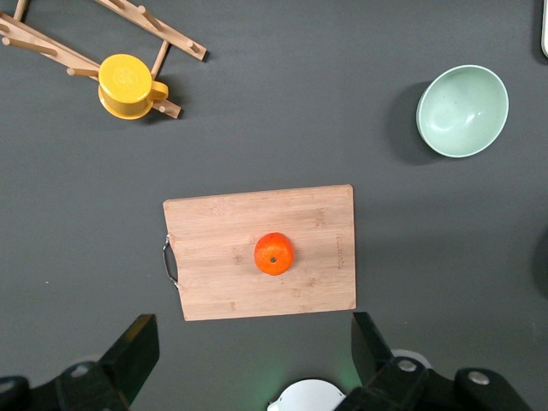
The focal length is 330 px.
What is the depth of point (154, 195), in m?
0.592
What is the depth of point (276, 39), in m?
0.526
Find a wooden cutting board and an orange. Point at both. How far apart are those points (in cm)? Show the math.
Wooden cutting board: at (216, 230), depth ≈ 59.5 cm
Orange: at (275, 254), depth ≈ 54.2 cm
Offset across the image ≈ 11.2 cm
Depth offset = 59.5 − 54.2 = 5.3 cm
Distance = √(offset across the image² + depth offset²) = √(11.2² + 5.3²) = 12.4 cm
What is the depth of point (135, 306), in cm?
64.9
